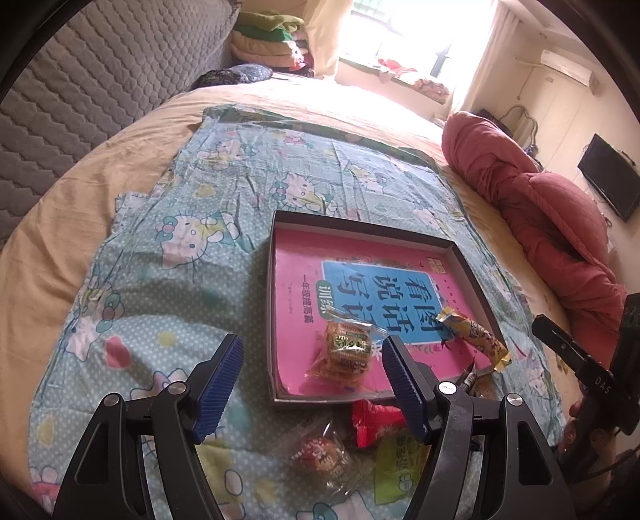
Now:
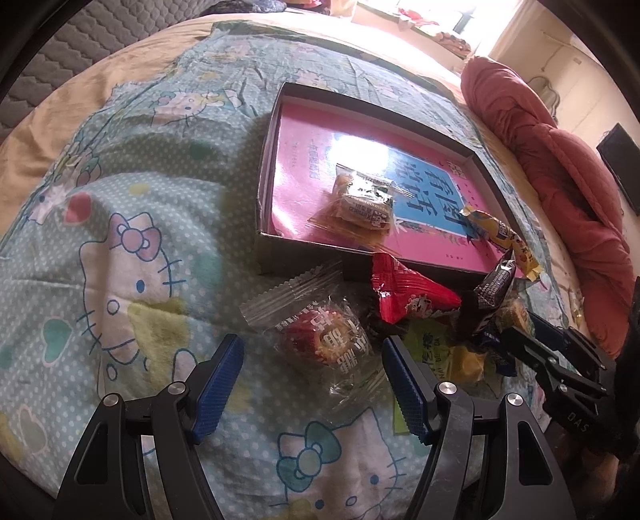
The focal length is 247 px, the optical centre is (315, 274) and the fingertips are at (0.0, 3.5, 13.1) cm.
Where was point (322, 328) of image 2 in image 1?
[319, 457]
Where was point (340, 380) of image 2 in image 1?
[333, 481]
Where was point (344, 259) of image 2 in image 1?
[333, 405]
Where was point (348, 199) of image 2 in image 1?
[334, 355]
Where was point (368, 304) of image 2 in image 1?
[351, 431]
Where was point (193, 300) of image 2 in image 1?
[232, 439]
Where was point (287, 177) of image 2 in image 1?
[286, 326]
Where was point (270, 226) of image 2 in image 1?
[278, 385]
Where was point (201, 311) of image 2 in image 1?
[239, 445]
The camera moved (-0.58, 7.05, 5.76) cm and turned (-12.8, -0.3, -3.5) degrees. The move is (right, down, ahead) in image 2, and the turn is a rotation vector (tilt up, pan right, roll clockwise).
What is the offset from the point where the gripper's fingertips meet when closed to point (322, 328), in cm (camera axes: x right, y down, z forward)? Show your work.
Same point in image 1: (319, 457)
Lens distortion: too large to triangulate
Estimated depth ~ 10.8 cm
Right of the camera = (x - centre x) * depth / focal length = (322 - 315) * 10.8 / 247 = 0.3 cm
Down from the camera = (y - centre y) * depth / focal length = (328 - 274) * 10.8 / 247 = 2.4 cm
From the fingertips = (right, down, depth) - fingertips = (0.3, 2.4, 10.8) - (0.0, 3.5, 13.1) = (0.3, -1.1, -2.3) cm
If I closed now, would that point be between the fingertips? maybe
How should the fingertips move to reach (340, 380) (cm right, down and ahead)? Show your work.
Same point in image 1: (333, 481)
Lens distortion: too large to triangulate
Estimated depth ~ 11.3 cm
Right of the camera ~ 1.2 cm
Down from the camera ~ 5.2 cm
From the fingertips = (right, down, depth) - fingertips = (1.2, 5.2, 11.3) - (0.0, 3.5, 13.1) = (1.2, 1.7, -1.8) cm
If I closed now, would that point be between the fingertips? maybe
